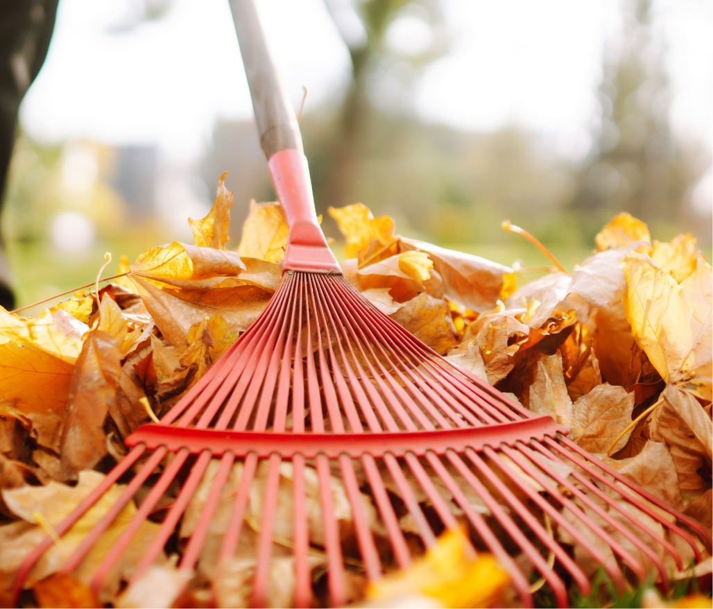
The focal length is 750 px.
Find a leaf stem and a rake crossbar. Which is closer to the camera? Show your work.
Leaf stem: pixel (71, 290), depth: about 59.0 cm
Rake crossbar: pixel (339, 441), depth: about 50.4 cm
Depths: 50.4 < 59.0
Answer: rake crossbar
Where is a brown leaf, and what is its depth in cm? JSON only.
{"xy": [90, 403], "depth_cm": 52.5}
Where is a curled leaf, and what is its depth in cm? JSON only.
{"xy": [214, 220], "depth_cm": 70.2}
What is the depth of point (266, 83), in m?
0.794
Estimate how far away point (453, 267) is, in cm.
76.2
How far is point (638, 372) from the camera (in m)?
0.640
